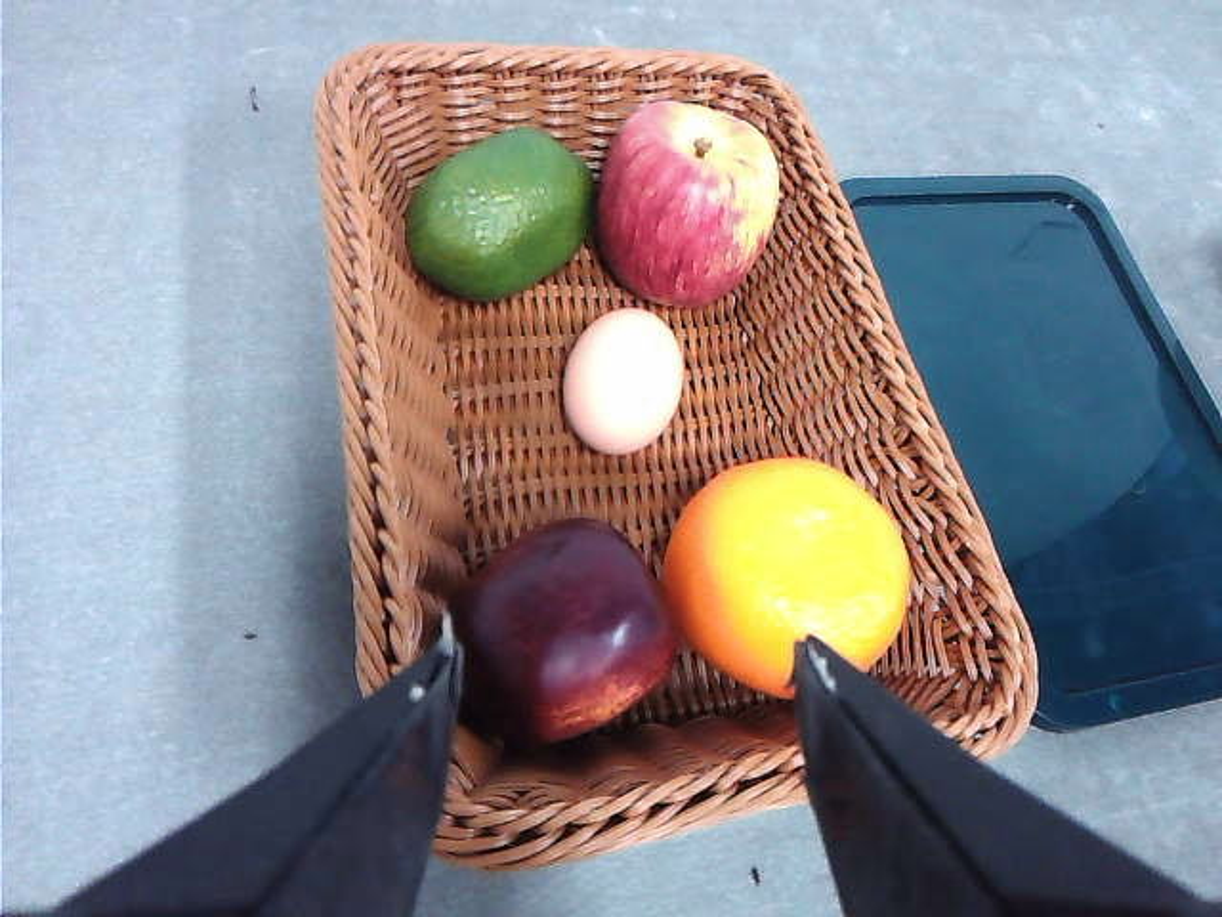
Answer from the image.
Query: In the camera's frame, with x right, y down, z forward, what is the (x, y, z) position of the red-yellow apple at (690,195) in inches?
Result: 0.8, -3.7, 12.4
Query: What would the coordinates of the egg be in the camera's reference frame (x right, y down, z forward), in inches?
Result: -0.1, -1.3, 12.1
